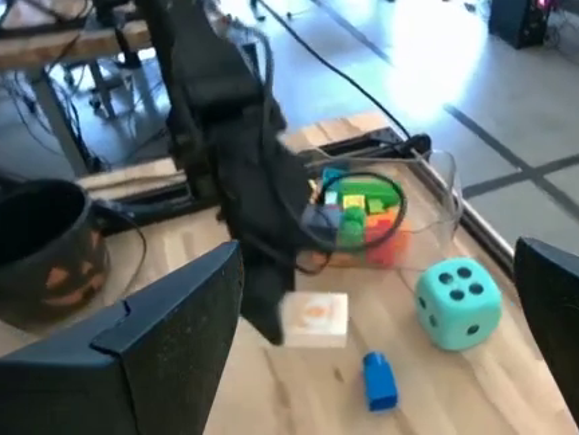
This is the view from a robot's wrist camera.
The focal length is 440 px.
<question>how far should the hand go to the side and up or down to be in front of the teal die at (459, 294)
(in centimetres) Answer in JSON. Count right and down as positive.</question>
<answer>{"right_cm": 11.9, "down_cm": 23.9}</answer>
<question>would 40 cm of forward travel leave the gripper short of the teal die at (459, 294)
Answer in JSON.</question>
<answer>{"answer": false}</answer>
